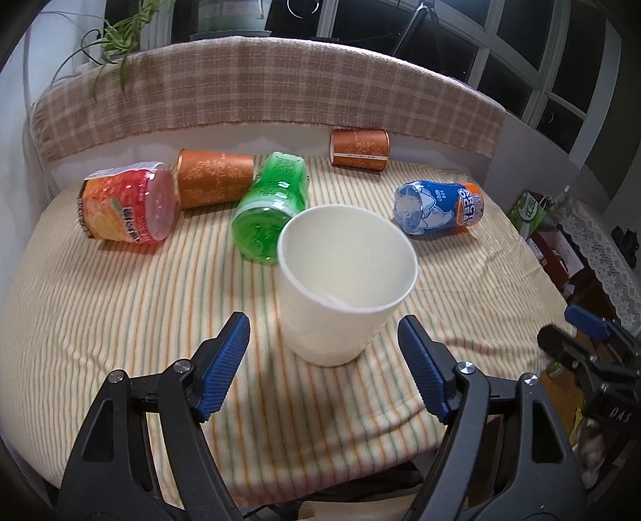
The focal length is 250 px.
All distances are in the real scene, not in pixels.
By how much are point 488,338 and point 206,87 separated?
46.6 cm

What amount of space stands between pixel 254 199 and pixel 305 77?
0.738ft

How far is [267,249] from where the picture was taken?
8.51 inches

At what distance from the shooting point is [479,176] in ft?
1.67

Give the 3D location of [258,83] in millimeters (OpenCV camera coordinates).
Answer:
(-87, -236, 276)

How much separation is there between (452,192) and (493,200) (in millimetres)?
495

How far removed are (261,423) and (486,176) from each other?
0.69 meters

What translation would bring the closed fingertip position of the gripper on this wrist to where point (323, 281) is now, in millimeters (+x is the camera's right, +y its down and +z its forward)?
(2, -15, 42)

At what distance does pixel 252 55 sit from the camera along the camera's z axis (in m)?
0.24

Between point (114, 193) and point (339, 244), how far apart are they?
0.21m

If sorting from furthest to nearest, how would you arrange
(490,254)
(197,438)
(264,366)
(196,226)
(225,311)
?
(490,254)
(196,226)
(225,311)
(264,366)
(197,438)

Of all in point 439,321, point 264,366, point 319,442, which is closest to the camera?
point 319,442

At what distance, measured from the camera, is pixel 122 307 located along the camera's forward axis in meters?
0.17

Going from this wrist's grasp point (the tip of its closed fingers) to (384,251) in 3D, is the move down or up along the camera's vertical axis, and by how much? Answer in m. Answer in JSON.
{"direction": "up", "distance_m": 0.036}

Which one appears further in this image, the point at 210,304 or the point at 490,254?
the point at 490,254

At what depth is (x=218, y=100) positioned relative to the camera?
27.7 cm

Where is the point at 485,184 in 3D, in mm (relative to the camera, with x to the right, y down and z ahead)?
(444, -188, 538)

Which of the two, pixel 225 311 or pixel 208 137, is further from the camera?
pixel 208 137

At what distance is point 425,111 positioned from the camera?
13.89 inches

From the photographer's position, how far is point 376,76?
29.7 centimetres

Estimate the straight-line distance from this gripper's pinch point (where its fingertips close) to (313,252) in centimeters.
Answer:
4.4

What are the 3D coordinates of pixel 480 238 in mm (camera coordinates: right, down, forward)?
(238, -23, 313)

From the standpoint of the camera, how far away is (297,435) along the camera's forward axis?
0.13 meters

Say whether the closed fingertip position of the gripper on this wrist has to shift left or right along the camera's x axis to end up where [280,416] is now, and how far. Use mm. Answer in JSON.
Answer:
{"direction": "left", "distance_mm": 27}

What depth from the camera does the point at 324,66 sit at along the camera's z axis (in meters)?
0.27

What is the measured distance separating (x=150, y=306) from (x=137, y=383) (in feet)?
0.47

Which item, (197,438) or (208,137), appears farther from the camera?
(208,137)
